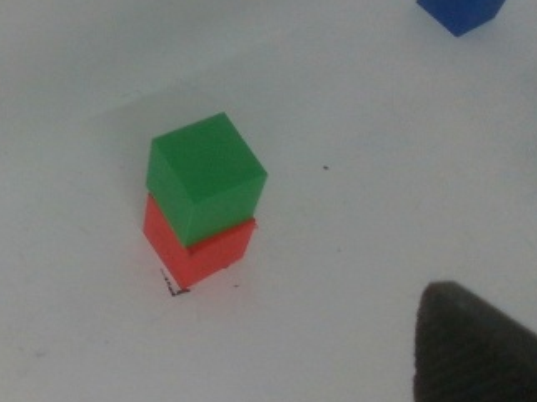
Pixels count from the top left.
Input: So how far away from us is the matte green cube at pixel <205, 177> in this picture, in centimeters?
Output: 42.1 cm
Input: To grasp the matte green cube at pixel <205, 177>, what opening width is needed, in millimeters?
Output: 64 mm
